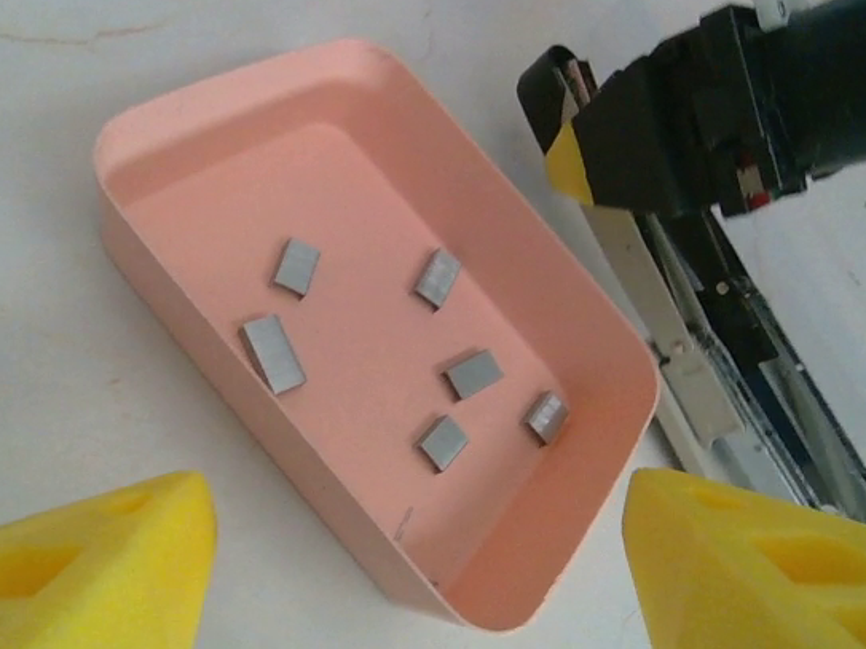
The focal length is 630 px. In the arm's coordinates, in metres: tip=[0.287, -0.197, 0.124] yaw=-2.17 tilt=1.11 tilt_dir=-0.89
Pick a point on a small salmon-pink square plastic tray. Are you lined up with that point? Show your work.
Small salmon-pink square plastic tray: at (318, 145)
Spot straight below the gripper: (227, 584)
Gap right in the picture ~ 0.011 m
Gap up in the picture ~ 0.163 m
Picture right, in the arm's axes = (cos(yaw), sin(yaw)) = (cos(-2.17), sin(-2.17)) = (-0.564, -0.826)
Picture up, in the arm's axes = (-sin(yaw), cos(yaw)) = (0.826, -0.564)
Move = gap right * picture right + gap up * picture up = 0.011 * (-0.564, -0.826) + 0.163 * (0.826, -0.564) = (0.128, -0.101) m
Goal = tip + move = (0.287, -0.197) + (0.128, -0.101) = (0.415, -0.298) m
Distance to move = sqrt(0.128**2 + (-0.101)**2) = 0.163 m
Lined up (within 0.02 m)? 0.163 >= 0.02, so no
